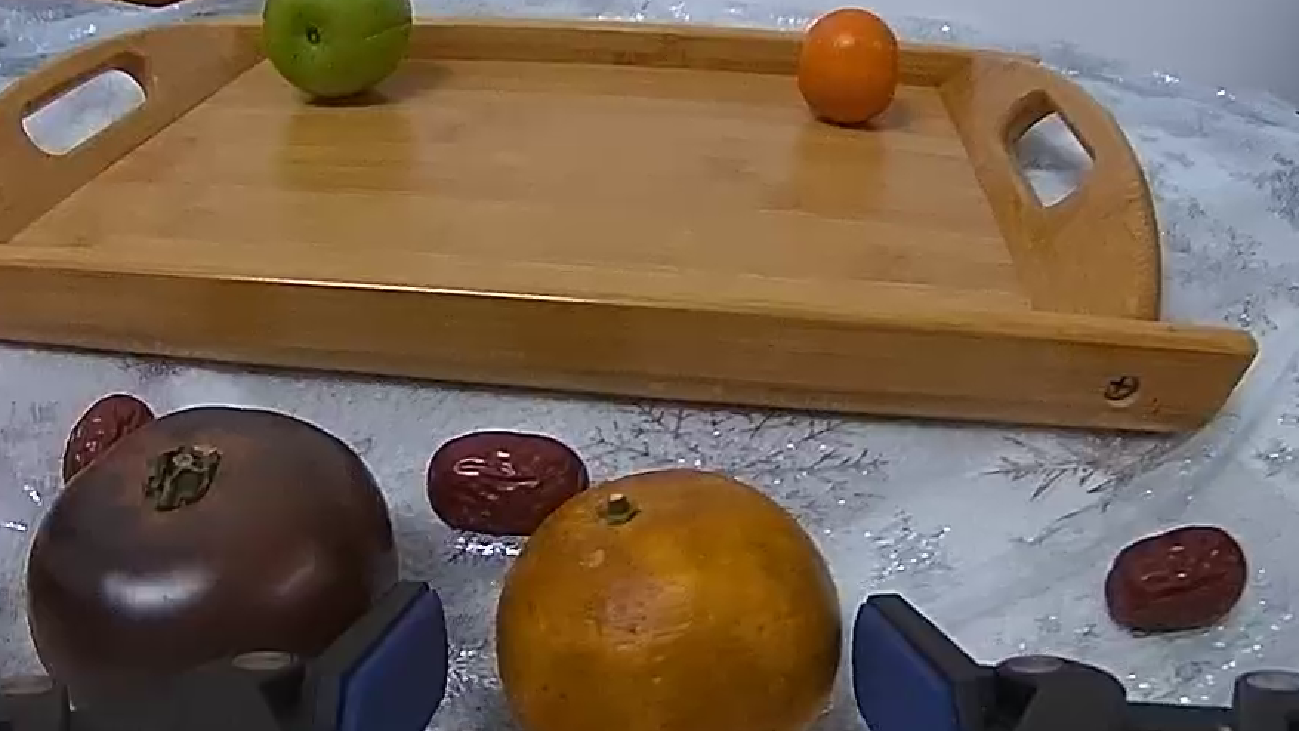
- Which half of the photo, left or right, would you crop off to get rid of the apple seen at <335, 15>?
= left
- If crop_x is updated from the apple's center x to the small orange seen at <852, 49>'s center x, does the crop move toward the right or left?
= right
